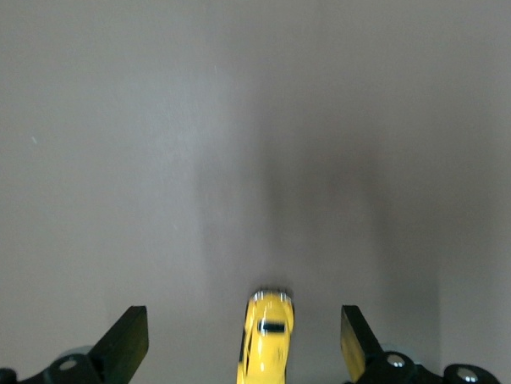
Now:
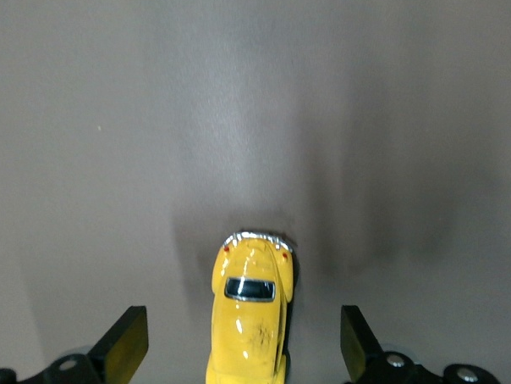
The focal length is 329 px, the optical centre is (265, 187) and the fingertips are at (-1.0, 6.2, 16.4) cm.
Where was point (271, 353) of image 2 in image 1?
[283, 366]
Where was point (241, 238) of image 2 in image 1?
[263, 294]
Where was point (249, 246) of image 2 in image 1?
[268, 298]
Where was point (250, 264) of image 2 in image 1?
[269, 310]
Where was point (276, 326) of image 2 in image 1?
[286, 347]
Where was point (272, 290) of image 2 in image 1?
[284, 327]
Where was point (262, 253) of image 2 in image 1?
[276, 303]
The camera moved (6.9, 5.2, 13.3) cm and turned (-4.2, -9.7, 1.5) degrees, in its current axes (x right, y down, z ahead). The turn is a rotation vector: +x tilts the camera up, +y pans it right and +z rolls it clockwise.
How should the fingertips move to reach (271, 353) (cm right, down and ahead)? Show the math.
Match in image 1: (283, 366)
Lens distortion: small
Without the rotation = (283, 366) rotated by (4.2, 9.7, -1.5) degrees = (343, 339)
Disparity in x = 343 − 271 = 72 px
Pixels from centre = 343 − 265 = 78 px
Depth = (focal length × move right − pixels from centre × move ahead) ÷ disparity = (329 × 6.9 − 78 × 13.3) ÷ 72 = (2270.1 − 1037.4) ÷ 72 = 1232.7 ÷ 72 = 17.1 cm
Right of the camera = (x − centre x) × depth ÷ focal length = (271 − 265) × 17.1 ÷ 329 = 0.3 cm
Down from the camera = (y − centre y) × depth ÷ focal length = (353 − 187) × 17.1 ÷ 329 = 8.6 cm
From the fingertips = (right, down, depth) − fingertips = (0.3, 8.6, 17.1) − (-1.0, 6.2, 16.4) = (1.3, 2.4, 0.7) cm
If I closed now, would that point be between the fingertips? no
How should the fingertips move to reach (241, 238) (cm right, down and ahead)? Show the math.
Match in image 1: (263, 294)
Lens distortion: small
Without the rotation = (263, 294) rotated by (4.2, 9.7, -1.5) degrees = (321, 268)
Disparity in x = 321 − 241 = 80 px
Pixels from centre = 321 − 265 = 56 px
Depth = (focal length × move right − pixels from centre × move ahead) ÷ disparity = (329 × 6.9 − 56 × 13.3) ÷ 80 = (2270.1 − 744.8) ÷ 80 = 1525.3 ÷ 80 = 19.1 cm
Right of the camera = (x − centre x) × depth ÷ focal length = (241 − 265) × 19.1 ÷ 329 = -1.4 cm
Down from the camera = (y − centre y) × depth ÷ focal length = (238 − 187) × 19.1 ÷ 329 = 3.0 cm
From the fingertips = (right, down, depth) − fingertips = (-1.4, 3.0, 19.1) − (-1.0, 6.2, 16.4) = (-0.4, -3.2, 2.7) cm
If I closed now, would that point be between the fingertips? no
